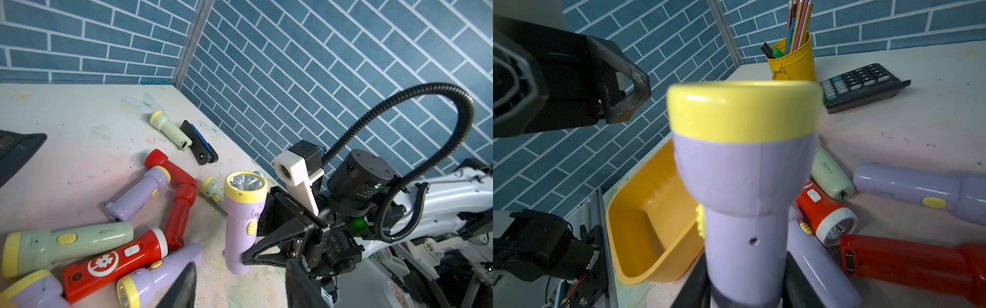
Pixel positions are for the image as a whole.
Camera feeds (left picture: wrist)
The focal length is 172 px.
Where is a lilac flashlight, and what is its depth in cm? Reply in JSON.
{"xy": [241, 211], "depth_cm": 17.8}
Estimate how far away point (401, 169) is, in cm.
57.1
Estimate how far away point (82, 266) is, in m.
0.214
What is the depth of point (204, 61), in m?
0.703
